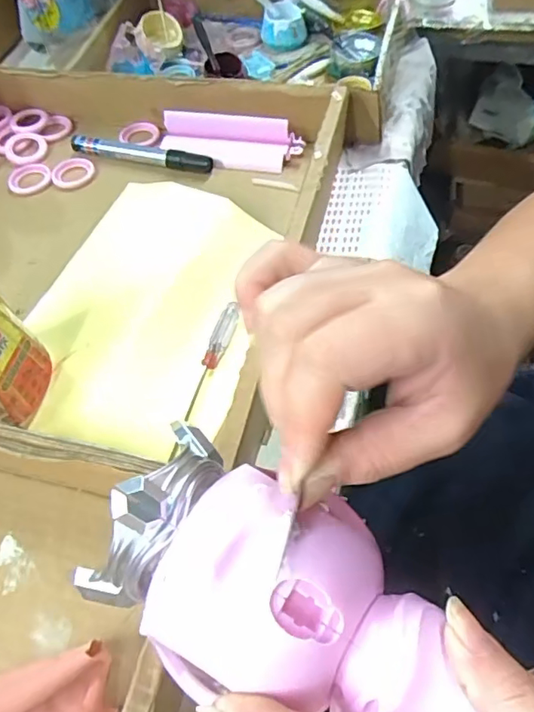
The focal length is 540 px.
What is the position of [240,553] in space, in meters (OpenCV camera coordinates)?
(-0.008, 0.061, 0.167)

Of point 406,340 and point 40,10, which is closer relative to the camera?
point 406,340

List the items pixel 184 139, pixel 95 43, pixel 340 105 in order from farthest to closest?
pixel 95 43, pixel 184 139, pixel 340 105

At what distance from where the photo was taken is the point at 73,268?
40.2cm

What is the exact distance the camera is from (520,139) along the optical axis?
83.1cm

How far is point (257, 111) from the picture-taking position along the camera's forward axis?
0.472 meters

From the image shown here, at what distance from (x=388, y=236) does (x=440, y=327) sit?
0.276 meters

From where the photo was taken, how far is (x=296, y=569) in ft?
0.548

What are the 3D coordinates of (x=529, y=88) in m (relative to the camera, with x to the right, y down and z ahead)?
(0.395, -0.403, 0.815)

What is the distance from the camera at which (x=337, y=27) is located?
1.820 ft

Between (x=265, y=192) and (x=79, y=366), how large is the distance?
0.692ft

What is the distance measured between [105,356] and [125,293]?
0.049 meters

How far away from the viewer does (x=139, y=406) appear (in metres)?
0.346

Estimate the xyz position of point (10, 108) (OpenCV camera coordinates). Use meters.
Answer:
(-0.251, -0.241, 0.527)

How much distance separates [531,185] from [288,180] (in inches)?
20.13

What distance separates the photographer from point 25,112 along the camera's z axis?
0.516 m

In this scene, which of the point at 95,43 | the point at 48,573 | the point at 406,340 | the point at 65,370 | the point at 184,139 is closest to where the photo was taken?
the point at 406,340

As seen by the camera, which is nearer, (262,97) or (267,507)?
(267,507)

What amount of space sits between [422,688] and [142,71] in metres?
0.556

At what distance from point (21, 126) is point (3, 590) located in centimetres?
41.7

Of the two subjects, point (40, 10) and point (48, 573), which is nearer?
point (48, 573)

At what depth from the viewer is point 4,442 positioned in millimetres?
288

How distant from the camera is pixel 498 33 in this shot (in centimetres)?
56.6
